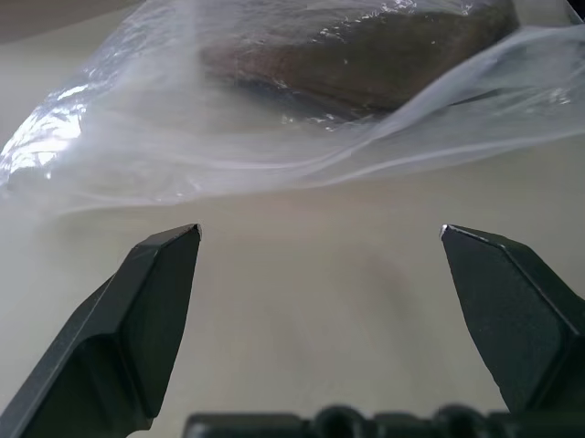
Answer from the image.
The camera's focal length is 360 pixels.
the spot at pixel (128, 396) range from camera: 7 cm
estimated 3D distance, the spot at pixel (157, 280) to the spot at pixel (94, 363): 2 cm
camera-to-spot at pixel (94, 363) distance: 6 cm
